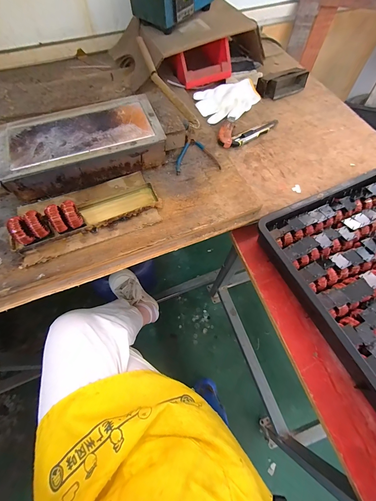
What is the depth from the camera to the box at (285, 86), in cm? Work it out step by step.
Edges: (256, 89), (308, 75)
Physical size across the line of sight ~ 16.9 cm
Size in the image = sqrt((308 - 256)**2 + (89 - 75)**2) = 54 px
Focal length ~ 230 px
Depth = focal length * physical size / size in the image = 230 * 16.9 / 54 = 72.0 cm
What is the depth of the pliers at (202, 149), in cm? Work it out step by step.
Edges: (175, 166), (220, 166)
Physical size across the line of sight ~ 11.6 cm
Size in the image = 220 - 175 = 45 px
Depth = focal length * physical size / size in the image = 230 * 11.6 / 45 = 59.3 cm
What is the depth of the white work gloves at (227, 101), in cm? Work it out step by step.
Edges: (198, 111), (258, 93)
Physical size across the line of sight ~ 19.1 cm
Size in the image = sqrt((258 - 198)**2 + (111 - 93)**2) = 63 px
Depth = focal length * physical size / size in the image = 230 * 19.1 / 63 = 69.7 cm
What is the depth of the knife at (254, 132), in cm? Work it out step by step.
Edges: (231, 144), (277, 121)
Physical size across the line of sight ~ 14.6 cm
Size in the image = sqrt((277 - 231)**2 + (144 - 121)**2) = 51 px
Depth = focal length * physical size / size in the image = 230 * 14.6 / 51 = 65.8 cm
